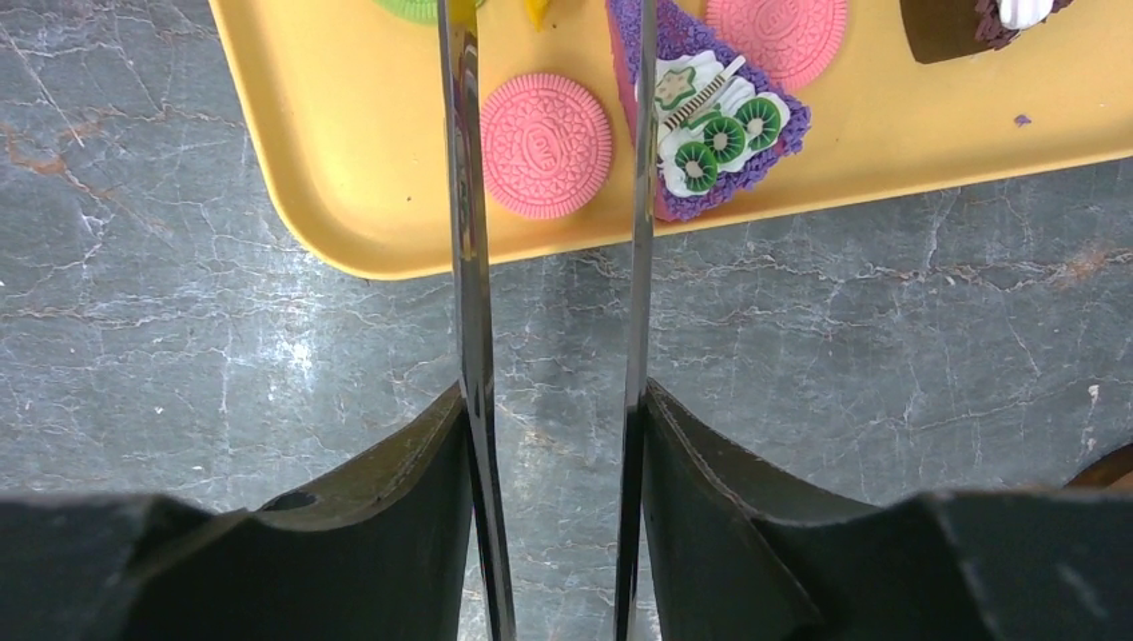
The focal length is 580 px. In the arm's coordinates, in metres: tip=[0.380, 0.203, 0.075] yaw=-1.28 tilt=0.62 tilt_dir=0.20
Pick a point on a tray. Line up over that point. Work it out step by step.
Tray: at (336, 66)
Spot straight below the gripper: (546, 326)
Gap right in the image ≈ -0.064 m
Gap up in the image ≈ 0.087 m
Image right, in the arm's axes = (cos(yaw), sin(yaw)) = (cos(-1.28), sin(-1.28)) = (0.287, -0.958)
Image up, in the arm's axes = (-sin(yaw), cos(yaw)) = (0.958, 0.287)
Move = gap right · image right + gap up · image up = -0.064 · (0.287, -0.958) + 0.087 · (0.958, 0.287) = (0.065, 0.086) m
Target = tip + move = (0.380, 0.203) + (0.065, 0.086) = (0.445, 0.289) m
Distance to move = √(0.065² + 0.086²) = 0.108 m
Lined up before the move (within 0.02 m)? 0.108 ≥ 0.02, so no
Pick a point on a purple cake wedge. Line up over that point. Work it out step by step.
Purple cake wedge: at (730, 140)
Spot straight below the gripper: (546, 326)
Gap right in the image ≈ 0.047 m
Gap up in the image ≈ 0.063 m
Image right, in the arm's axes = (cos(yaw), sin(yaw)) = (cos(-1.28), sin(-1.28)) = (0.287, -0.958)
Image up, in the arm's axes = (-sin(yaw), cos(yaw)) = (0.958, 0.287)
Move = gap right · image right + gap up · image up = 0.047 · (0.287, -0.958) + 0.063 · (0.958, 0.287) = (0.074, -0.027) m
Target = tip + move = (0.380, 0.203) + (0.074, -0.027) = (0.454, 0.176) m
Distance to move = √(0.074² + (-0.027)²) = 0.079 m
Lined up before the move (within 0.02 m)? 0.079 ≥ 0.02, so no
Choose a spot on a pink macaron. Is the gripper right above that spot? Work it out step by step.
Pink macaron: at (544, 123)
Spot straight below the gripper: (546, 326)
Gap right in the image ≈ 0.000 m
Gap up in the image ≈ 0.069 m
Image right, in the arm's axes = (cos(yaw), sin(yaw)) = (cos(-1.28), sin(-1.28)) = (0.287, -0.958)
Image up, in the arm's axes = (-sin(yaw), cos(yaw)) = (0.958, 0.287)
Move = gap right · image right + gap up · image up = 0.000 · (0.287, -0.958) + 0.069 · (0.958, 0.287) = (0.066, 0.020) m
Target = tip + move = (0.380, 0.203) + (0.066, 0.020) = (0.446, 0.223) m
Distance to move = √(0.066² + 0.020²) = 0.069 m
Lined up (within 0.02 m)? 0.069 ≥ 0.02, so no
